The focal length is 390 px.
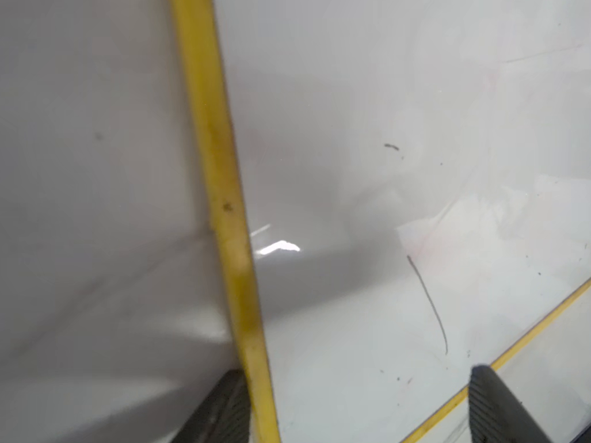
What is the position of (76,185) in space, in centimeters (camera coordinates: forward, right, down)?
(7.0, -3.5, -0.6)

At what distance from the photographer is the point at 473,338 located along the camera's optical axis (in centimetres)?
16.1

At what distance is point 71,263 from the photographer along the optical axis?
76 mm

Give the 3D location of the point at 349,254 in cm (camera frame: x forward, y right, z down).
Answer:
(10.6, 1.5, 0.8)

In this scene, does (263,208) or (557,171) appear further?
(557,171)

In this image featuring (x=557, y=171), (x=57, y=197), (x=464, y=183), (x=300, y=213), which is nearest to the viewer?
(x=57, y=197)

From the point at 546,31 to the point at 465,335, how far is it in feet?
0.37

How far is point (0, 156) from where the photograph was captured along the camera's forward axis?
0.210ft

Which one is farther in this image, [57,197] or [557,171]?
[557,171]

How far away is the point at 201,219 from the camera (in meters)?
0.08

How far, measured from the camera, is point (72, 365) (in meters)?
0.09

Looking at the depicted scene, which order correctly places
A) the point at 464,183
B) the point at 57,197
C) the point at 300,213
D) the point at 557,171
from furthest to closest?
1. the point at 557,171
2. the point at 464,183
3. the point at 300,213
4. the point at 57,197

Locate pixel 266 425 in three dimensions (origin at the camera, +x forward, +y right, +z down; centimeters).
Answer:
(11.9, -0.7, 5.3)

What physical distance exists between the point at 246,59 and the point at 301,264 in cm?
4.9

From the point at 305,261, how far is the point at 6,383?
0.06 m

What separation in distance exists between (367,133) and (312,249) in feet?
0.10

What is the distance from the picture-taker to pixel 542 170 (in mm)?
135

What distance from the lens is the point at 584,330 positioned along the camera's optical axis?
0.780ft

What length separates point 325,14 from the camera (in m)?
0.07

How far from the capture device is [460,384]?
17.2 centimetres

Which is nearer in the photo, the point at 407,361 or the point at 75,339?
the point at 75,339

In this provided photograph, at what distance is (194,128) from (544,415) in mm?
306

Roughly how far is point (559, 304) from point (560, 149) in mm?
102
